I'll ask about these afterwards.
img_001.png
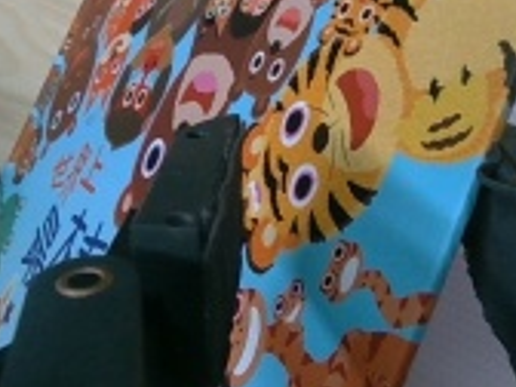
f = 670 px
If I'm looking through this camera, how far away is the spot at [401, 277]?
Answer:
about 8.7 centimetres
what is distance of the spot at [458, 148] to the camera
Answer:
about 8.5 centimetres
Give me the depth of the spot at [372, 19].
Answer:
about 11.4 centimetres
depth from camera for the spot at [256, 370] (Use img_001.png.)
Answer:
about 10.5 centimetres
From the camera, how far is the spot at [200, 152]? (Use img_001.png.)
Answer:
about 9.1 centimetres
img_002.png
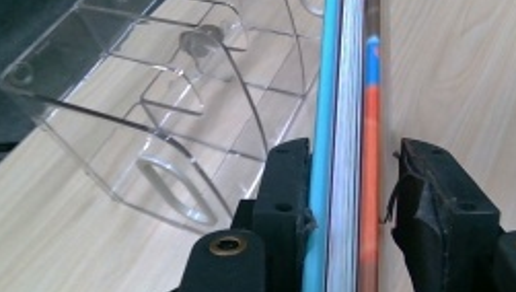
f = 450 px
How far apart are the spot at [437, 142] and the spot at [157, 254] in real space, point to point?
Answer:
about 24.8 centimetres
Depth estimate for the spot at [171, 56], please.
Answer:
about 47.7 centimetres
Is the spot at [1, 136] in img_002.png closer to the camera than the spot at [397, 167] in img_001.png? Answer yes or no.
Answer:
no
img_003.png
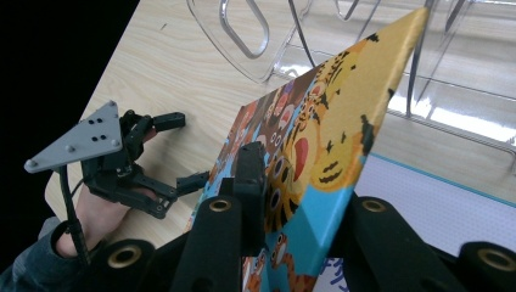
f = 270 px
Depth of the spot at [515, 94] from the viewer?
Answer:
about 20.7 centimetres
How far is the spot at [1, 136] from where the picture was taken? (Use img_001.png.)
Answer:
about 33.9 centimetres
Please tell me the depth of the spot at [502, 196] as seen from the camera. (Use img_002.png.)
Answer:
about 32.6 centimetres
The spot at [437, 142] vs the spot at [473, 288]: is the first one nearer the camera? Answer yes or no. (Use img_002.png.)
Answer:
no
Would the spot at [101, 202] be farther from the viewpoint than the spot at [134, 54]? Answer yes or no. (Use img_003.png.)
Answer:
no
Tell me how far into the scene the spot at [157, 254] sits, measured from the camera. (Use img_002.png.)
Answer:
about 36.4 centimetres
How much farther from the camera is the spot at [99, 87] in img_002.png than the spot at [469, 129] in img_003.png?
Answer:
27.6 centimetres
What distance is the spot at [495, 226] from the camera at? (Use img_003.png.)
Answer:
about 19.4 centimetres
